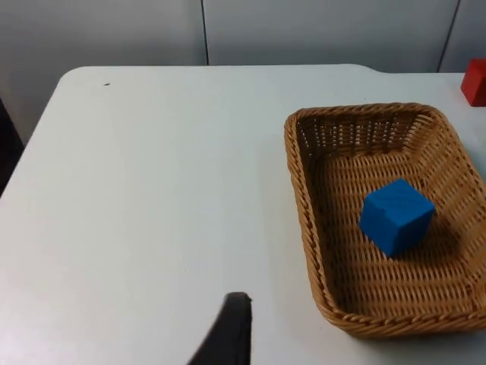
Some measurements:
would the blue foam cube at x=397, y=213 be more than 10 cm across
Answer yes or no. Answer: no
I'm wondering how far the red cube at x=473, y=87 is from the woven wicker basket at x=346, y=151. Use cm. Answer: 23.6 cm
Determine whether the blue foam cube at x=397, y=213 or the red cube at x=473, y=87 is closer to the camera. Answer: the blue foam cube
